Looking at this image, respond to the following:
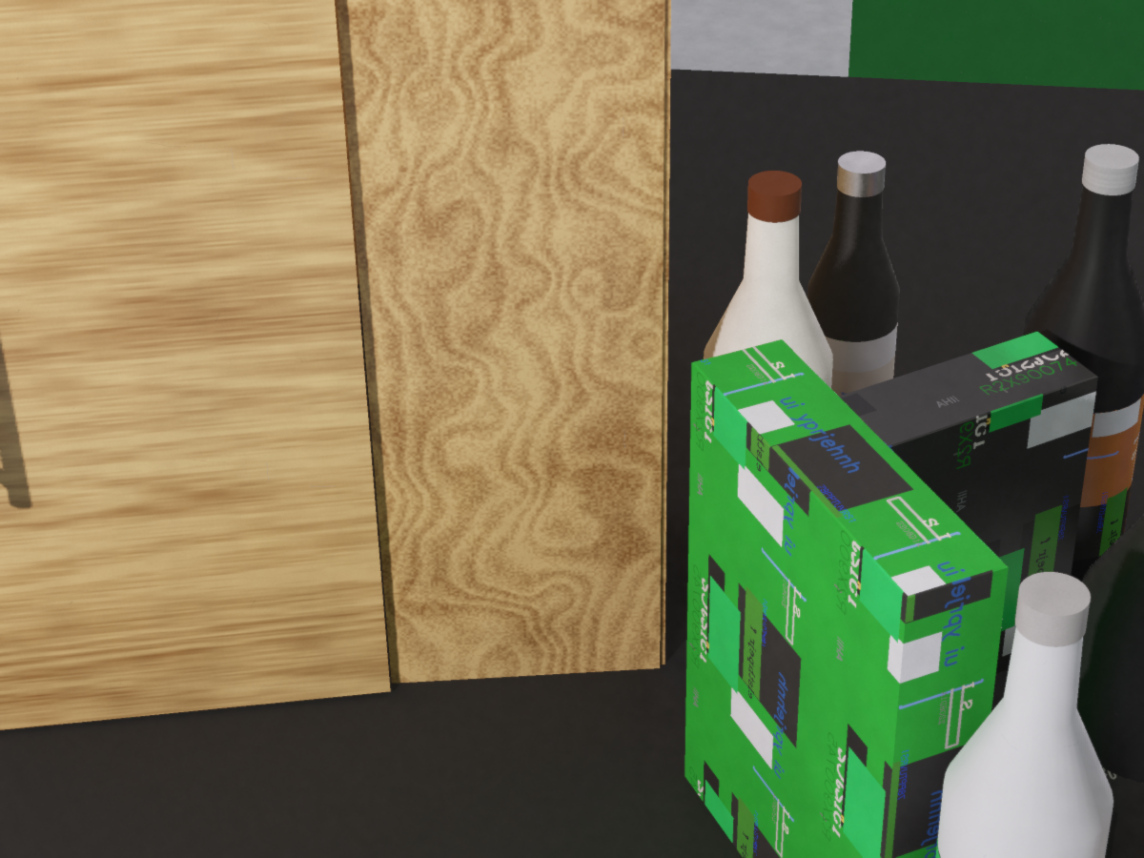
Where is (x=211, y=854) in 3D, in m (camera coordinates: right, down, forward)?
(-0.201, 0.238, 1.264)

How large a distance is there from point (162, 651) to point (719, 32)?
303.4 cm

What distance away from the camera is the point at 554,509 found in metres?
1.315

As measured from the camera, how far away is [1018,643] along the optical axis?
97.5cm

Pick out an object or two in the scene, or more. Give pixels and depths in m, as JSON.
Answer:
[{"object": "box", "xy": [825, 621], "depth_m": 1.075}]

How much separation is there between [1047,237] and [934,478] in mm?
611

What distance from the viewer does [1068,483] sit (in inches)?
51.95

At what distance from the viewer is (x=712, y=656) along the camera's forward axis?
1.222 m

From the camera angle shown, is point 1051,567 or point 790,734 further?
point 1051,567

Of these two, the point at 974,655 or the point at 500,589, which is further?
the point at 500,589

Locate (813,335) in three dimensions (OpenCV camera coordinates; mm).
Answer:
(140, -54, 1311)

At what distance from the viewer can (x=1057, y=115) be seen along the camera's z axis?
199.2cm

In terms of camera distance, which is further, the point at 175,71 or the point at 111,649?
the point at 111,649

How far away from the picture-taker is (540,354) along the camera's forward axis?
1254 millimetres

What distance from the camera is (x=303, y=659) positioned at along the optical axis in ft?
4.423

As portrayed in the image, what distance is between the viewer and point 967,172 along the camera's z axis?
6.264 feet

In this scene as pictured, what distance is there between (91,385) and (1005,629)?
557 mm

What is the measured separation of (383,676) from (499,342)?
0.239 metres
